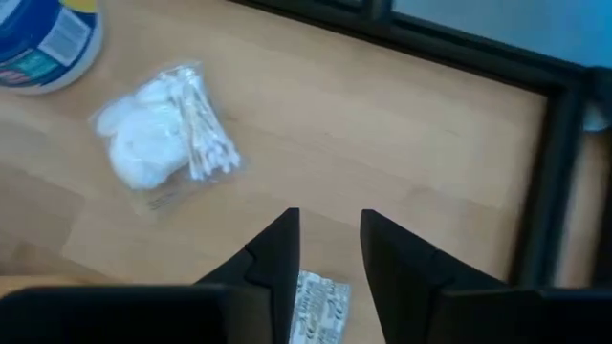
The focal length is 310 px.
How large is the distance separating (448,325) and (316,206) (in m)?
0.177

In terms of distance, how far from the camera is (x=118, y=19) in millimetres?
264

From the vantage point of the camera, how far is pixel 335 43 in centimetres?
25.6

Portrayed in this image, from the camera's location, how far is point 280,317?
0.069 m

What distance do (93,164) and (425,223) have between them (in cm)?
25.8

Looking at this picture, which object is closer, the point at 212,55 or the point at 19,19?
the point at 19,19

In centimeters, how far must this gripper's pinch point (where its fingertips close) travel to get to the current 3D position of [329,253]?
12.4

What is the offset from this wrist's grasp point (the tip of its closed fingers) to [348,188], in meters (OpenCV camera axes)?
(0.023, -0.005, 0.125)

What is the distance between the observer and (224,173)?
237 millimetres

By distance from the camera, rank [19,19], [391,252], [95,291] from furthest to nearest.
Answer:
[19,19]
[391,252]
[95,291]

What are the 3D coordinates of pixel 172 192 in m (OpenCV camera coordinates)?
(-0.100, 0.016, 0.235)

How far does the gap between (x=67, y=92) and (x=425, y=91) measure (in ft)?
0.954

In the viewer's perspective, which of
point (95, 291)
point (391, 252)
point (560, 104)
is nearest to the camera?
point (95, 291)

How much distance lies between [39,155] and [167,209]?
0.375 ft

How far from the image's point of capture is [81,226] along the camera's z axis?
0.231 meters

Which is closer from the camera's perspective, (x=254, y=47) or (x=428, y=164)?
(x=428, y=164)

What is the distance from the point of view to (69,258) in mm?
227

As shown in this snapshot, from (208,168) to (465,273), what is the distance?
7.54 inches

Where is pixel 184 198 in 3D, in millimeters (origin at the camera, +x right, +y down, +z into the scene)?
(-91, 21, 234)

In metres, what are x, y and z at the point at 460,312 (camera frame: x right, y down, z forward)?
(0.026, 0.024, 0.051)

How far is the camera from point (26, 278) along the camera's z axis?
223 millimetres

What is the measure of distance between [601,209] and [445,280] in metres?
0.250

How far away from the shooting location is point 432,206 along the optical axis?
9.07 inches

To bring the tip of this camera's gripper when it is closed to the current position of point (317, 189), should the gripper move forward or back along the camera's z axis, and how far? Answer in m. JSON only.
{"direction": "forward", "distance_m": 0.125}

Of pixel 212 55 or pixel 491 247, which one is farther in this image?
pixel 212 55

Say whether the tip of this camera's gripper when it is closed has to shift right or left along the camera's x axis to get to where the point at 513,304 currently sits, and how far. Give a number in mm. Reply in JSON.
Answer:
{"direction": "right", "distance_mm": 17}

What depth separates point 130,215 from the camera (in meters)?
0.232
